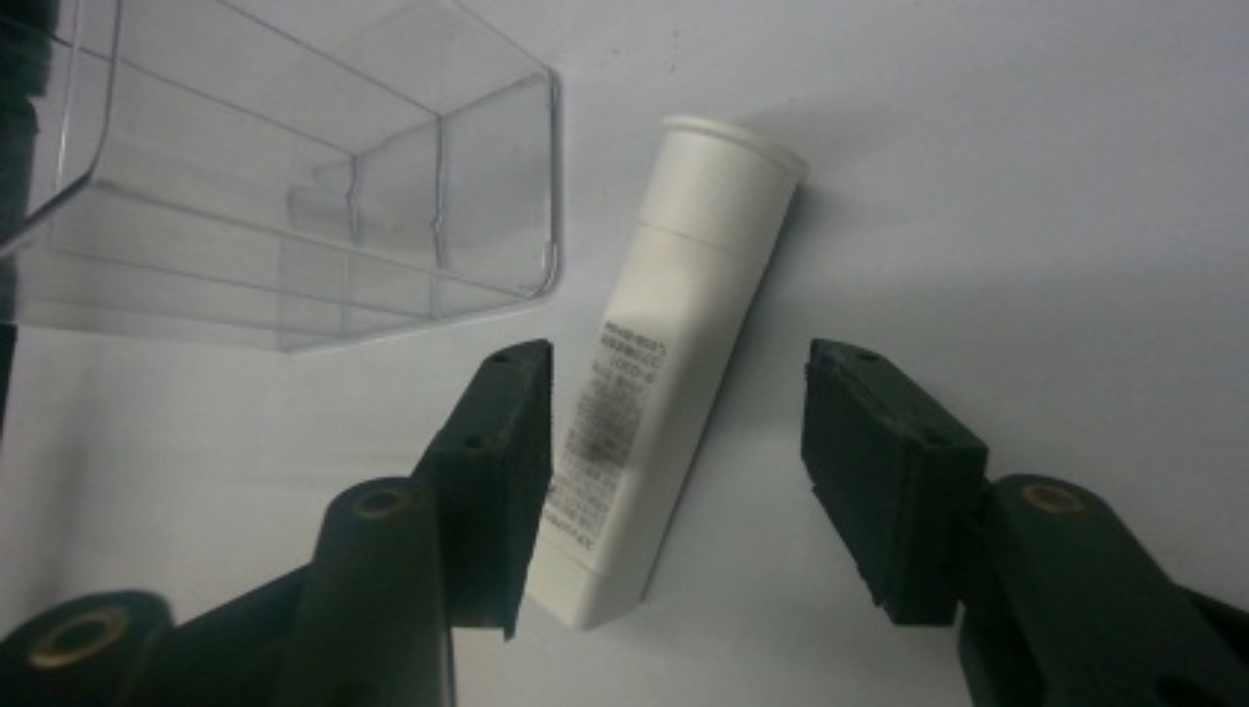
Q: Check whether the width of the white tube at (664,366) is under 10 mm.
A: no
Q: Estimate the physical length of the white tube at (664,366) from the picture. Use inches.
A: 3.6 in
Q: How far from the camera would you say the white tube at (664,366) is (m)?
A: 0.111 m
